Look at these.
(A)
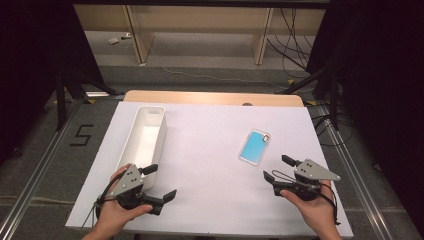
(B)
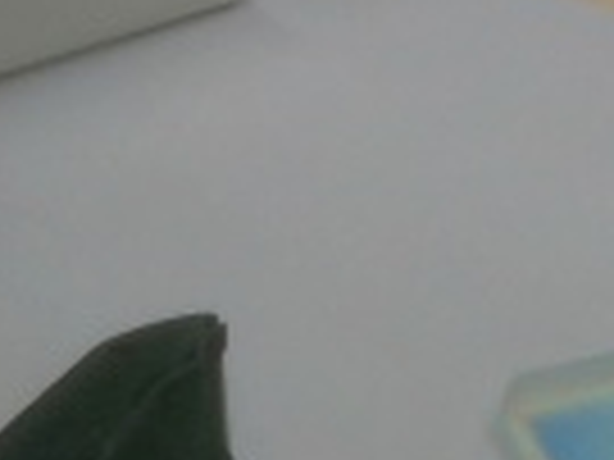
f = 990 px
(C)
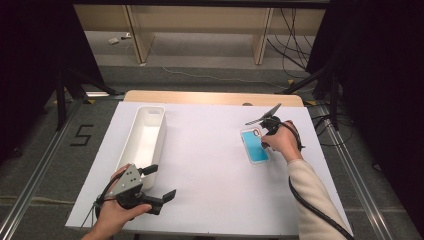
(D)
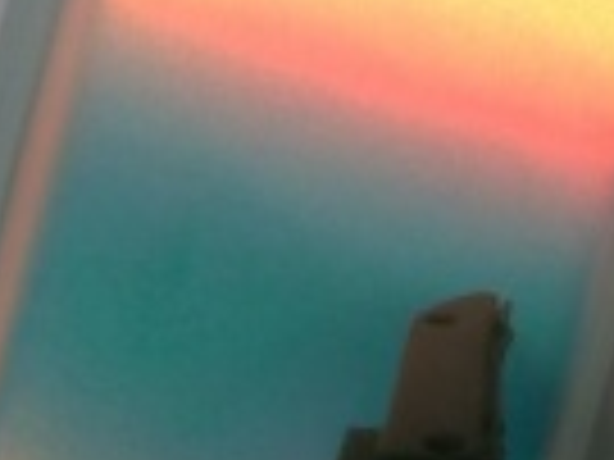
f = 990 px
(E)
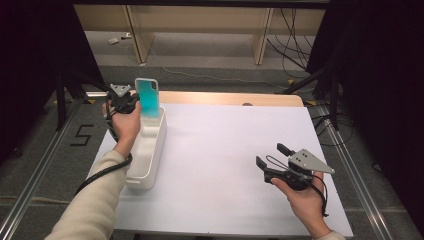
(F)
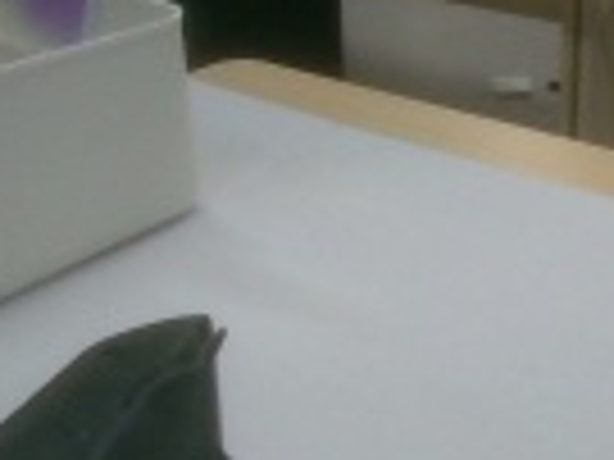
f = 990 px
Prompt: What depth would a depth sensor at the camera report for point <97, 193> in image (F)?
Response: 454 mm

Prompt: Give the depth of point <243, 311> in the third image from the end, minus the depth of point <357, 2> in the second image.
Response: -373 mm

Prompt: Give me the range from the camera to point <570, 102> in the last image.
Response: 1994 mm

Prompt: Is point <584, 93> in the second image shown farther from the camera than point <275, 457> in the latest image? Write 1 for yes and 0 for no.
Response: 1

